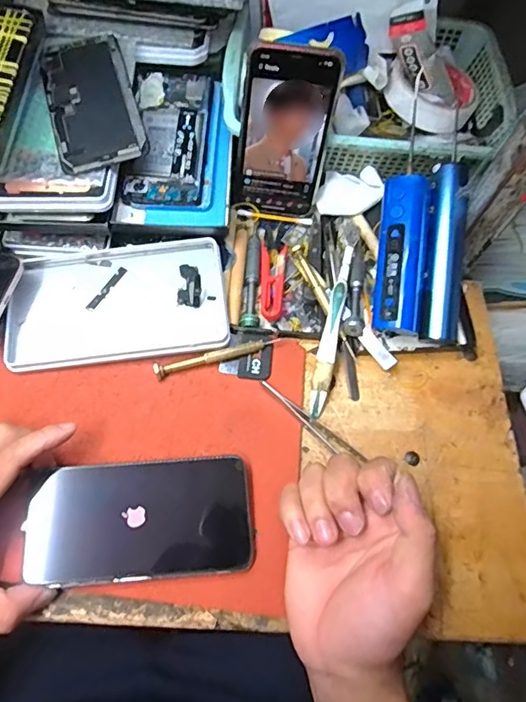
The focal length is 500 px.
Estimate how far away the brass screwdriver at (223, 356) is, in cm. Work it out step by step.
Edge pixels: (153, 370), (279, 340)
True span across the line of sight ≈ 10.8 cm
Span in pixels = sqrt((279 - 153)^2 + (370 - 340)^2) = 130 px
Distance = focal length * true span / span in pixels = 500 * 10.8 / 130 = 41.5 cm
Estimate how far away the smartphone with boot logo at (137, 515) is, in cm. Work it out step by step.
Edge pixels: (21, 528), (251, 510)
True span across the line of sight ≈ 16.2 cm
Span in pixels = sqrt((251 - 21)^2 + (528 - 510)^2) = 231 px
Distance = focal length * true span / span in pixels = 500 * 16.2 / 231 = 35.1 cm
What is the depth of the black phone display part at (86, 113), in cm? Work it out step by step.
Edge pixels: (75, 41), (106, 166)
True span across the line of sight ≈ 11.5 cm
Span in pixels = sqrt((106 - 75)^2 + (166 - 41)^2) = 129 px
Distance = focal length * true span / span in pixels = 500 * 11.5 / 129 = 44.6 cm
